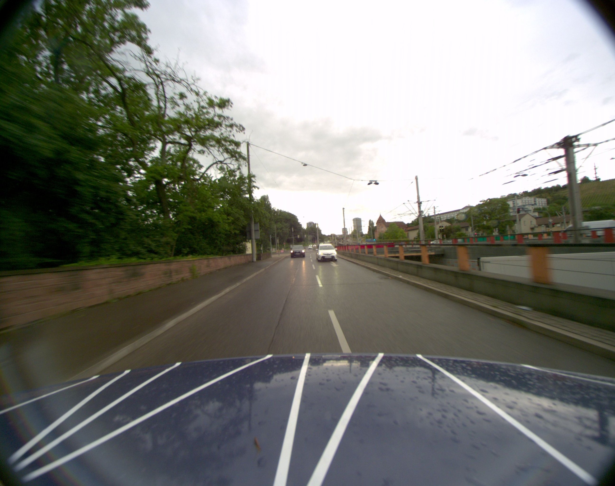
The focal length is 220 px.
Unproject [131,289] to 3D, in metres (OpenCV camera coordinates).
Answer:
(-5.66, 1.41, 6.91)

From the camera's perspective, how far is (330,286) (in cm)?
1076

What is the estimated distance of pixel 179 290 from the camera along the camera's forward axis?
8.52 m

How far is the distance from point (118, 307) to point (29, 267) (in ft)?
6.70

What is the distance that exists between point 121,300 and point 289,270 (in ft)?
29.5

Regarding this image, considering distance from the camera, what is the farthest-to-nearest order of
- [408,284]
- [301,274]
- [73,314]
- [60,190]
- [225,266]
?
[225,266] > [301,274] > [408,284] > [60,190] > [73,314]

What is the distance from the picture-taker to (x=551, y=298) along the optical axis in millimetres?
3915

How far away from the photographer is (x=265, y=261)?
2208 centimetres

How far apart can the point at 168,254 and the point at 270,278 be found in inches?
196

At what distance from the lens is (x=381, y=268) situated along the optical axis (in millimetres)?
12449

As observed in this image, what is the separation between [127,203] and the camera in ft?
26.7

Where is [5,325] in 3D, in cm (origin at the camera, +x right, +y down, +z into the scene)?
(-552, 145, 394)

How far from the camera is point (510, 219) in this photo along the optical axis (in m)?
71.7

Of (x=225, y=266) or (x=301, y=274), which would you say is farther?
(x=225, y=266)

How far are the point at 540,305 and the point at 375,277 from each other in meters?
7.97

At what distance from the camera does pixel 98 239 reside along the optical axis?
24.1 ft

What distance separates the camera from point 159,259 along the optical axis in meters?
9.95

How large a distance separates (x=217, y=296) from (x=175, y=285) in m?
3.34

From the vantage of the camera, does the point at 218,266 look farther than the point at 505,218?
No

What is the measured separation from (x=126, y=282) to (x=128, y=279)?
0.15 meters

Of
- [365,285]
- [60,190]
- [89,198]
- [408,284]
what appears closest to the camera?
[60,190]

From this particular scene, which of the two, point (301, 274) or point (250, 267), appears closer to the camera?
point (301, 274)

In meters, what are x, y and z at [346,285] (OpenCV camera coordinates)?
(1.90, 2.02, 10.90)
